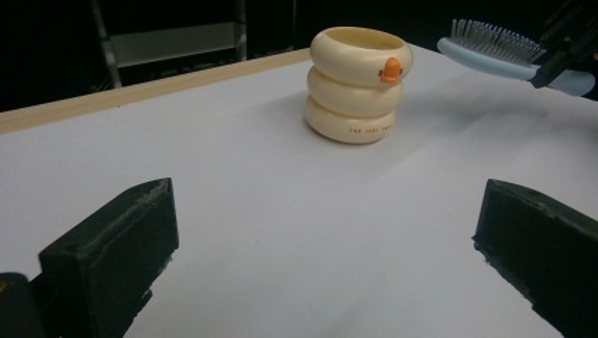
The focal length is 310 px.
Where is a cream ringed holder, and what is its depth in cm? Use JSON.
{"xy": [357, 52], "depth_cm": 27.3}
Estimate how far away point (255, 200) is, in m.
0.253
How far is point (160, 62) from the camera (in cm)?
164.2
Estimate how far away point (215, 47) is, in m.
1.752
